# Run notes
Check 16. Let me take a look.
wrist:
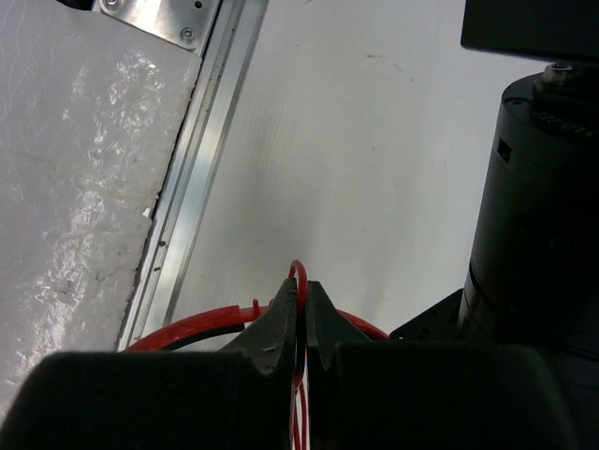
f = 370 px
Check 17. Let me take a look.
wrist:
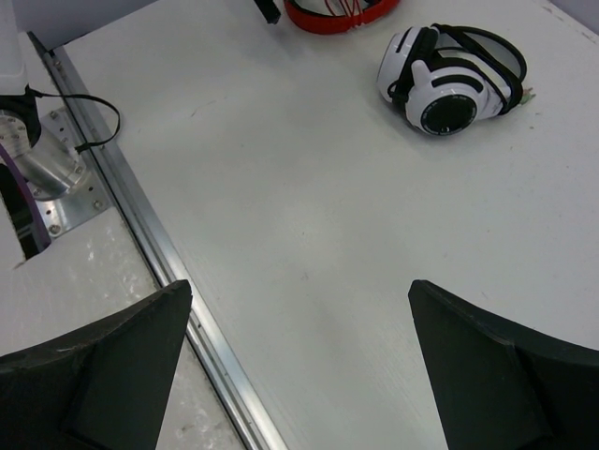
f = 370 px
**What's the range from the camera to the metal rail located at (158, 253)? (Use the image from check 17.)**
Roughly 45.8 cm.

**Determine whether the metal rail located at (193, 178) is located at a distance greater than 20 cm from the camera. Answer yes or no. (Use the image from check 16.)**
yes

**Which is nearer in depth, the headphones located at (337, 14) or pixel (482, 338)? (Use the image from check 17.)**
Pixel (482, 338) is in front.

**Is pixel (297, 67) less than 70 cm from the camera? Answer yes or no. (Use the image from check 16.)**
yes

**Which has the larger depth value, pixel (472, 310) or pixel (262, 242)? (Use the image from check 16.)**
It's pixel (262, 242).

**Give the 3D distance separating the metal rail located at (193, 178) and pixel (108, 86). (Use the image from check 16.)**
I'd say 9.7 cm.

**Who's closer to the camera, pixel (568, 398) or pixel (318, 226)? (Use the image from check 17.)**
Pixel (568, 398) is nearer.

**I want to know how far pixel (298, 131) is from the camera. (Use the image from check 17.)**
51.6 cm from the camera.

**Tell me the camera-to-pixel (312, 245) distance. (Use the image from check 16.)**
36.5 cm or so.

